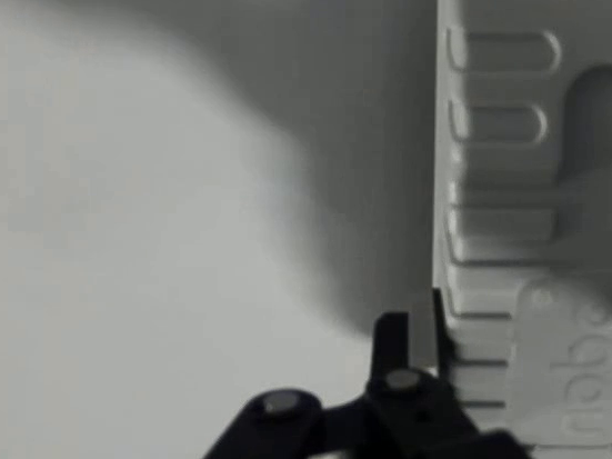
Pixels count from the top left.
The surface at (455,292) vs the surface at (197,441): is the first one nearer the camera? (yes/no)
yes
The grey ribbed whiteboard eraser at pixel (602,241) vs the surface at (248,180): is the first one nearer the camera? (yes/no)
yes
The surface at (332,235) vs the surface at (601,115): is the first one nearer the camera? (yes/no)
no
